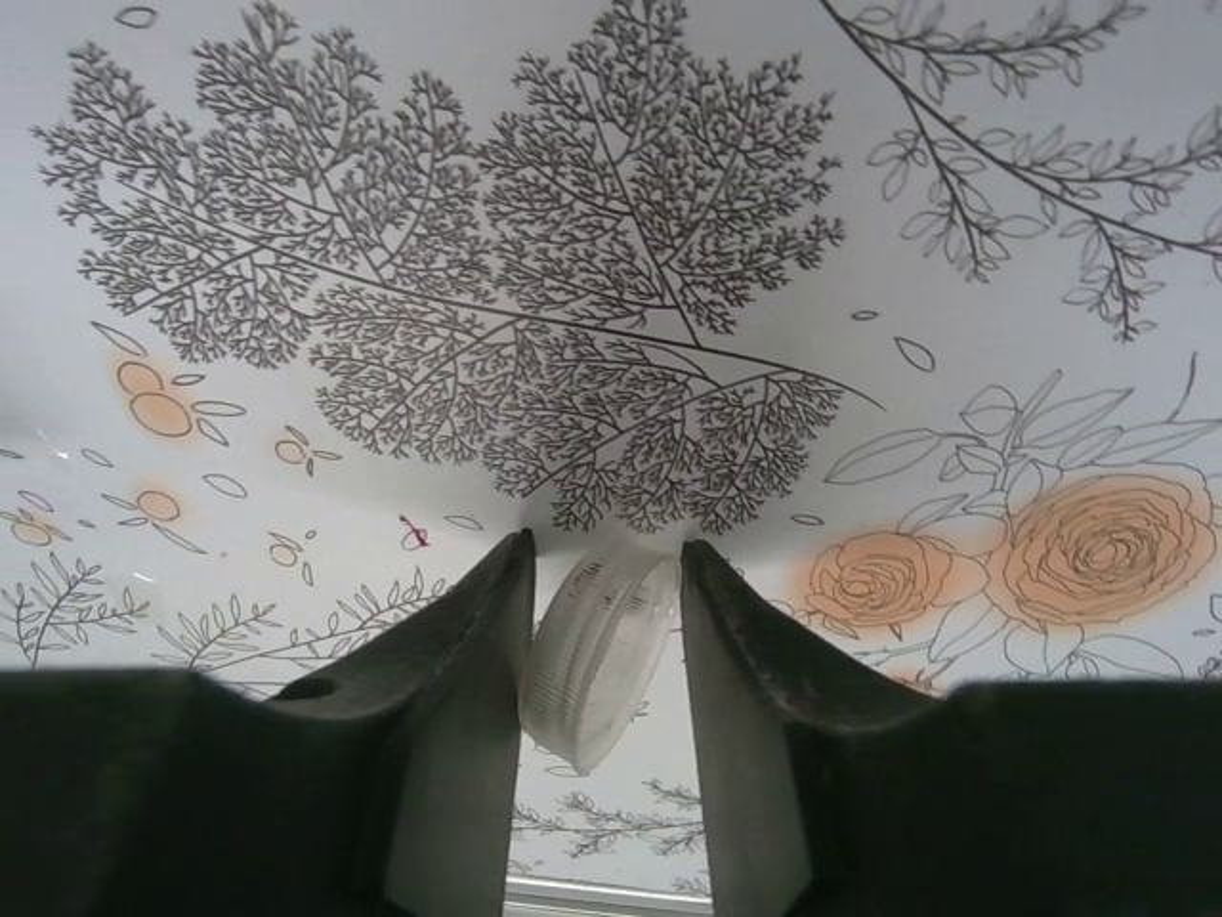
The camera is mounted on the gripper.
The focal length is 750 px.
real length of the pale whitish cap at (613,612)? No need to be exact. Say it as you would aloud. four centimetres
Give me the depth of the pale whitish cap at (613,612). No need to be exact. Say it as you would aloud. fourteen centimetres
